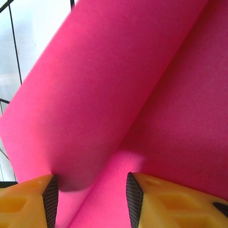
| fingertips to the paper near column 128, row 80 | 0.05m |
